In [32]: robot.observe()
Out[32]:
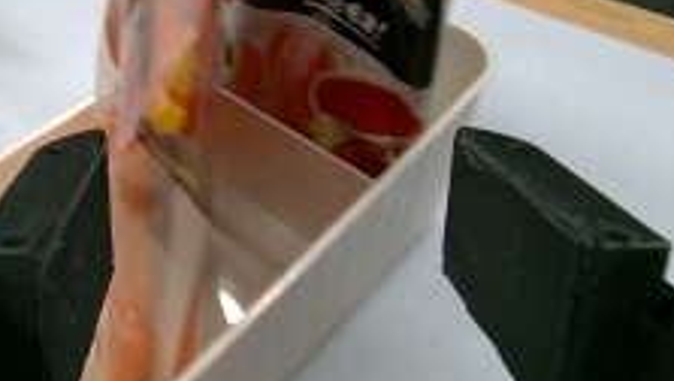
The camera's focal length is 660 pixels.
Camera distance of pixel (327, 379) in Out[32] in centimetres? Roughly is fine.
The range from the camera to pixel (327, 379) in Out[32] is 26 centimeters.

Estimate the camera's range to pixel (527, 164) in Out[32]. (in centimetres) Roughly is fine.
The range from the camera to pixel (527, 164) in Out[32] is 9 centimeters.

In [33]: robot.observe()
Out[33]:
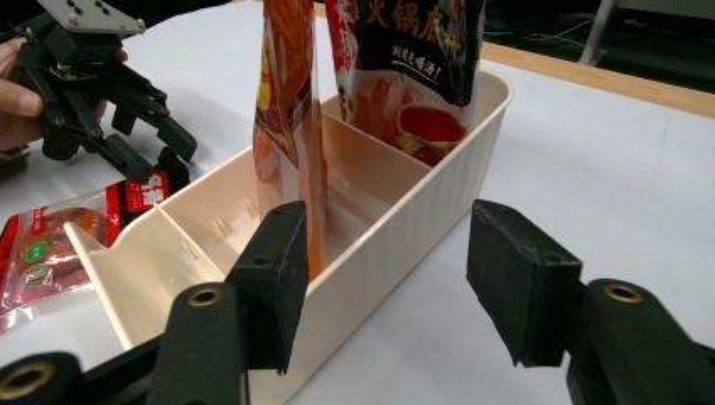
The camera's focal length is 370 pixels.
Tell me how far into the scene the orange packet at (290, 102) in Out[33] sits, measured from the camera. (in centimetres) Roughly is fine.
The camera is separated from the orange packet at (290, 102) in Out[33] by 12 centimeters.

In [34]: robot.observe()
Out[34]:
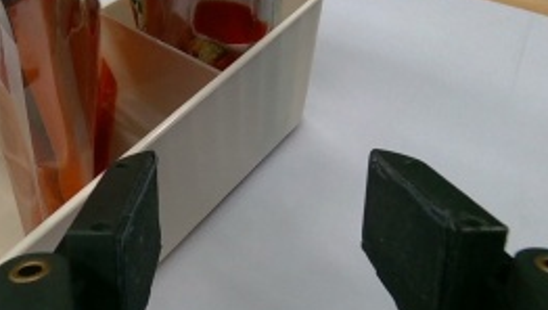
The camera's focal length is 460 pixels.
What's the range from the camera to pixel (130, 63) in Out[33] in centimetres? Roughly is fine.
Seen from the camera, pixel (130, 63) in Out[33] lies at a depth of 51 centimeters.

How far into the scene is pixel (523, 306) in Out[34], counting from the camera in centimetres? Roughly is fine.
Seen from the camera, pixel (523, 306) in Out[34] lies at a depth of 7 centimeters.

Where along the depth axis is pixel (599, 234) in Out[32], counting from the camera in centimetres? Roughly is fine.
From where the picture was taken, pixel (599, 234) in Out[32] is about 8 centimeters away.

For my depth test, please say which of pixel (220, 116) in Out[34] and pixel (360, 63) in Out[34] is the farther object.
Out of pixel (220, 116) in Out[34] and pixel (360, 63) in Out[34], the one further from the camera is pixel (360, 63) in Out[34].

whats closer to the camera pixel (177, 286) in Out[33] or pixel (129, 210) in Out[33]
Between pixel (177, 286) in Out[33] and pixel (129, 210) in Out[33], the one more in the foreground is pixel (177, 286) in Out[33].

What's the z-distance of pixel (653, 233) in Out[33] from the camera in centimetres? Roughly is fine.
The distance from the camera to pixel (653, 233) in Out[33] comes out to 24 centimeters.

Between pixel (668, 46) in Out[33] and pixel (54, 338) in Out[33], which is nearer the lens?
Of the two, pixel (54, 338) in Out[33] and pixel (668, 46) in Out[33], the one nearest the camera is pixel (54, 338) in Out[33].

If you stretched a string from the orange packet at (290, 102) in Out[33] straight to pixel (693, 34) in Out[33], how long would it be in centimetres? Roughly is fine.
The distance separating the orange packet at (290, 102) in Out[33] and pixel (693, 34) in Out[33] is roughly 226 centimeters.

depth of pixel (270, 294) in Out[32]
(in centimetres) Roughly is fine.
The distance from the camera to pixel (270, 294) in Out[32] is 18 centimeters.

